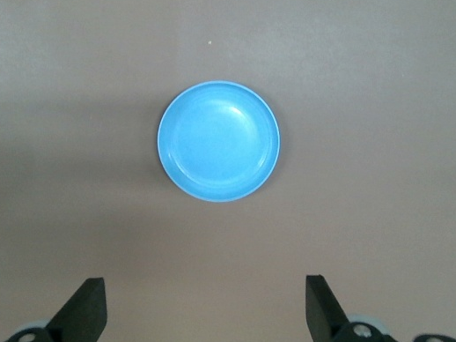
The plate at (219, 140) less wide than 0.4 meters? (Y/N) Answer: Y
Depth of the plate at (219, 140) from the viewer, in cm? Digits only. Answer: 56.2
